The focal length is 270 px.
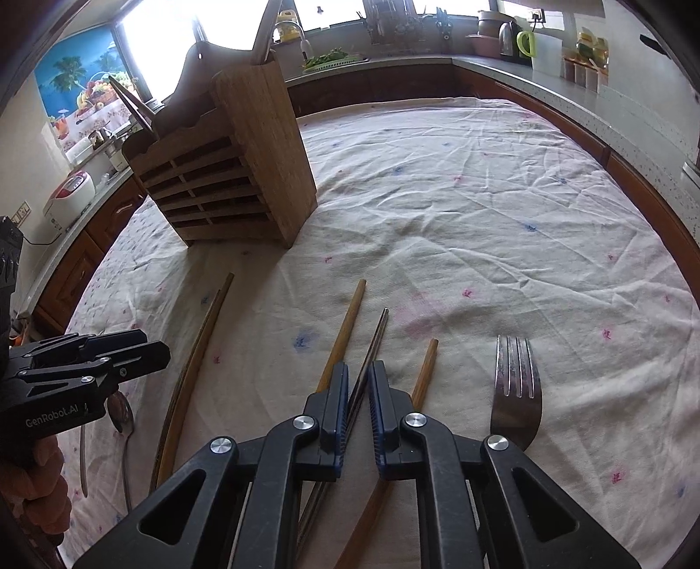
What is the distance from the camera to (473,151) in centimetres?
23.9

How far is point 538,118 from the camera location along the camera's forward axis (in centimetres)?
27.6

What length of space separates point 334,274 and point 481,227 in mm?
107

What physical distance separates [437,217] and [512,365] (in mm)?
118

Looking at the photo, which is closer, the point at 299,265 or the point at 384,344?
the point at 384,344

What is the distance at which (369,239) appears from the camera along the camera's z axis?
18.5cm

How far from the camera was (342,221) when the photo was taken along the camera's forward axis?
0.203m

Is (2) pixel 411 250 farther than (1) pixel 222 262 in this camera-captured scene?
No

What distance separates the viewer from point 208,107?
11.6cm

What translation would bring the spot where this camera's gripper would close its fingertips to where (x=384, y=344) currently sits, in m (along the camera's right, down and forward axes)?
(0.014, -0.014, 0.007)

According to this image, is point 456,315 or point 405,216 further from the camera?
point 405,216

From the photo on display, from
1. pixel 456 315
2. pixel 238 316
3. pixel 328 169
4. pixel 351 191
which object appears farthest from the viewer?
pixel 328 169

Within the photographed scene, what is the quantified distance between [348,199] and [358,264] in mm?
80

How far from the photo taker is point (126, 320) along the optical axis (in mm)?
199

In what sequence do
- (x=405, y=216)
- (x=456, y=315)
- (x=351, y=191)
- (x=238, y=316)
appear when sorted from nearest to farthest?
(x=456, y=315)
(x=238, y=316)
(x=405, y=216)
(x=351, y=191)

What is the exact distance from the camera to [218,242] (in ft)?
0.749

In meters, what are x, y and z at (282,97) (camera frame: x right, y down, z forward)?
(-0.052, -0.144, 0.146)

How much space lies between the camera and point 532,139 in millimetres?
242

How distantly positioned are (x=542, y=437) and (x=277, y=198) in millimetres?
211

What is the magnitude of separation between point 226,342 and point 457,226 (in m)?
0.174

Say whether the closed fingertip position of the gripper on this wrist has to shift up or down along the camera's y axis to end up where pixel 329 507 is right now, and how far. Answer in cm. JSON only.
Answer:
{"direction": "down", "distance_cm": 5.5}

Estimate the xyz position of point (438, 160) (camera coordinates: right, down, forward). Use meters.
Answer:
(0.083, -0.140, 0.236)

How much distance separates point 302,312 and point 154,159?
176mm

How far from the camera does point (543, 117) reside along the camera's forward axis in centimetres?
32.0

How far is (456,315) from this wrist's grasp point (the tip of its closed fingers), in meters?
0.060

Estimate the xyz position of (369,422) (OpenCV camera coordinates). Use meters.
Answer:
(0.006, 0.056, 0.115)

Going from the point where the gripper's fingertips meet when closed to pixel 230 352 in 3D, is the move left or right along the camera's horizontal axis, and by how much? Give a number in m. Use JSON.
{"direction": "left", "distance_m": 0.079}
